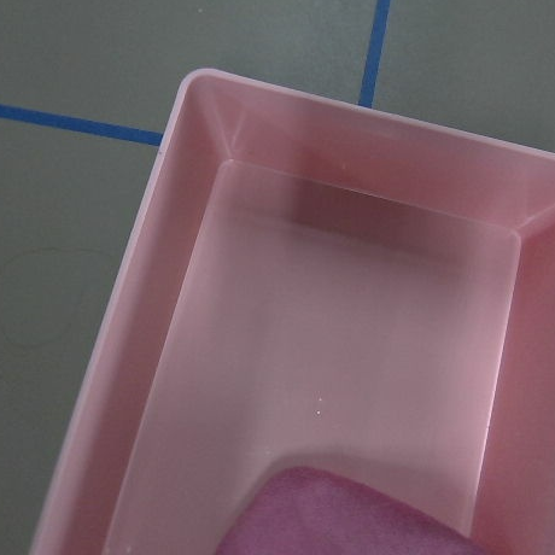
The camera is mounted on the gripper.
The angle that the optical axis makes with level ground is 80 deg.
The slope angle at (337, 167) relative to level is 84 deg.
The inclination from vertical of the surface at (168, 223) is 4 deg.
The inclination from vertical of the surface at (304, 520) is 73 deg.
